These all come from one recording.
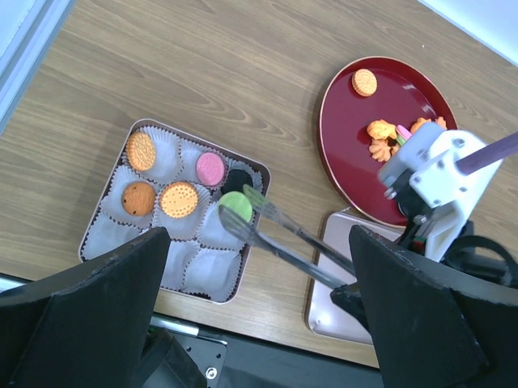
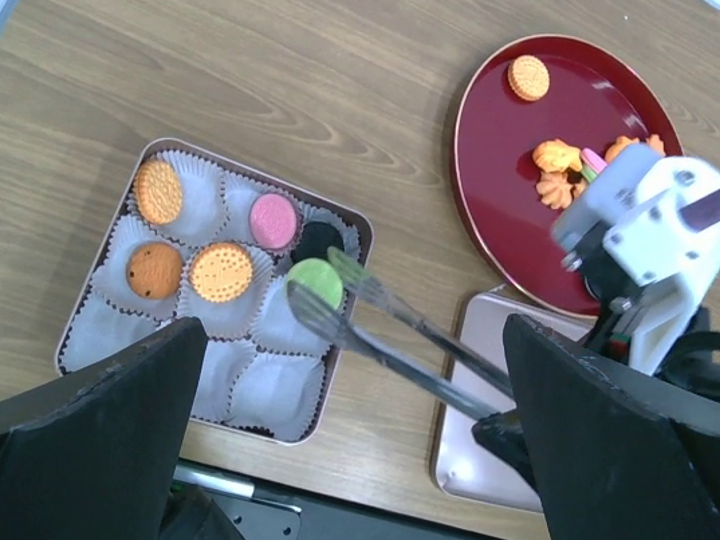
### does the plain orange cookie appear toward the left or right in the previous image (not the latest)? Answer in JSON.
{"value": "left"}

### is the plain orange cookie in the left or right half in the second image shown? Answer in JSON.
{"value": "left"}

